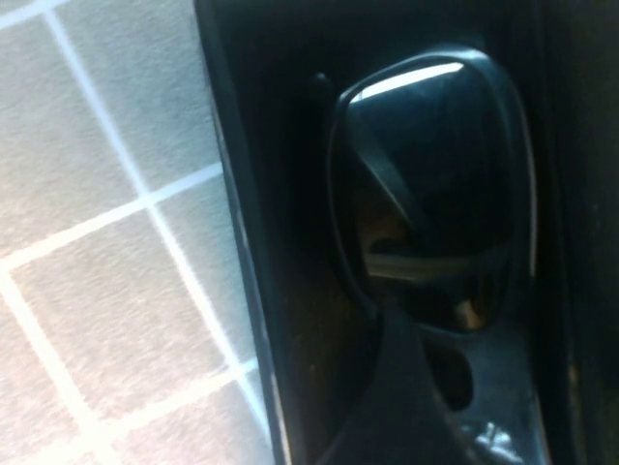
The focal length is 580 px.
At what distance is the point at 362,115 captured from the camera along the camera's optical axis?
142 mm

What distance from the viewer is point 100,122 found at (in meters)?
0.138

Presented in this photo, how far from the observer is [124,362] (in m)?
0.146

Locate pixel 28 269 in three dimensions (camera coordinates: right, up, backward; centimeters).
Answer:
(-6.5, -0.7, -14.0)

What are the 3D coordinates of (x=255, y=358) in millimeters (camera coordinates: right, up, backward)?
(-12, -31, -149)

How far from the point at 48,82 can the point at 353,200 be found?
76 millimetres

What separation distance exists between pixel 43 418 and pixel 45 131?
7.0 cm

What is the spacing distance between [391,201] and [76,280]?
79 mm

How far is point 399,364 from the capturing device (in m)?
0.091

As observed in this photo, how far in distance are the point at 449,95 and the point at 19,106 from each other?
10.1 centimetres

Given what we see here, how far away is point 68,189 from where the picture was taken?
0.139m

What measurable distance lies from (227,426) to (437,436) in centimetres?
9.0

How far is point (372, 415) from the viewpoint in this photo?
0.078 m

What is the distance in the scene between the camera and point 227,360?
149 millimetres

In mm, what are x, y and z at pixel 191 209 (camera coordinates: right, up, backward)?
(-27, 7, -143)

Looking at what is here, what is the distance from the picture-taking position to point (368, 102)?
0.142 m

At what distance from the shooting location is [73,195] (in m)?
0.139

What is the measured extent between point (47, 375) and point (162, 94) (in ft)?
0.243
